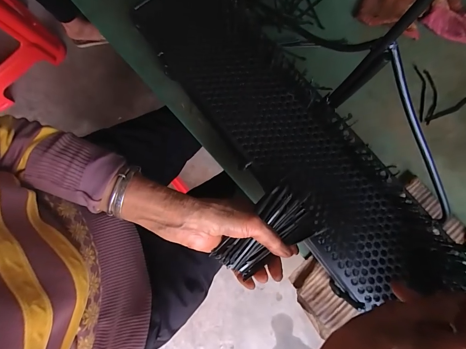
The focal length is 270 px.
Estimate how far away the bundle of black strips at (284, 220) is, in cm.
31.8
